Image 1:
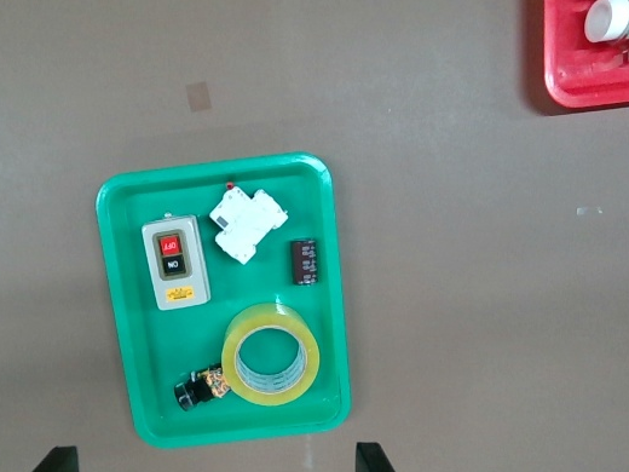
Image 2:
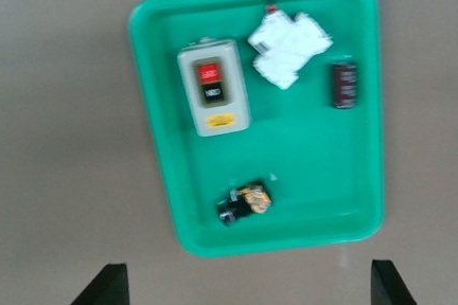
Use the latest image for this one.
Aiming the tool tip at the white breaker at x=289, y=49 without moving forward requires 0.023 metres to the right and 0.108 metres up.
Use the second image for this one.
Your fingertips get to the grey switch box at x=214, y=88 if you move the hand 0.057 metres to the left, 0.066 metres up and 0.277 metres forward.
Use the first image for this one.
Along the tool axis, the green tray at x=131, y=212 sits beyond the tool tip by 0.390 metres.
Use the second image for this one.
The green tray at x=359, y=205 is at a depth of 0.544 metres.
